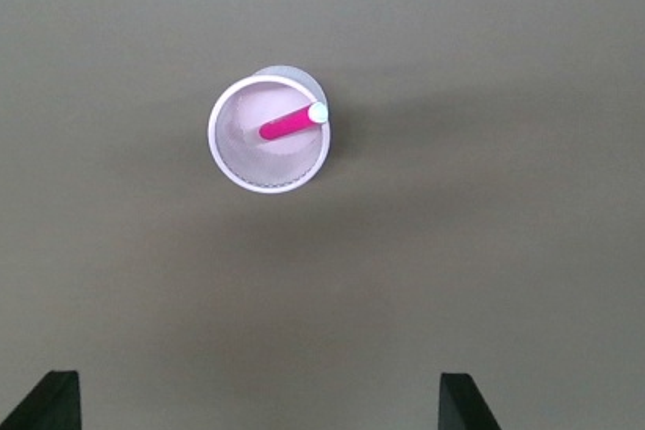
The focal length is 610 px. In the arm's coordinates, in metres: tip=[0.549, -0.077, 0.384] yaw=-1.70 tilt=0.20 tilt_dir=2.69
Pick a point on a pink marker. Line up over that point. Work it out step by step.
Pink marker: pixel (313, 115)
Where the gripper would land: (316, 104)
Error right in the picture ≈ 0.001 m
Error up in the picture ≈ 0.013 m
Picture right, in the arm's axes = (cos(yaw), sin(yaw)) = (cos(-1.70), sin(-1.70)) = (-0.129, -0.992)
Picture up, in the arm's axes = (-sin(yaw), cos(yaw)) = (0.992, -0.129)
Move = error right · picture right + error up · picture up = 0.001 · (-0.129, -0.992) + 0.013 · (0.992, -0.129) = (0.013, -0.003) m
New position = tip + move = (0.549, -0.077) + (0.013, -0.003) = (0.562, -0.080) m
Length of the move = √(0.013² + (-0.003)²) = 0.013 m
Lined up before moving (within 0.02 m)? 0.013 < 0.02, so yes
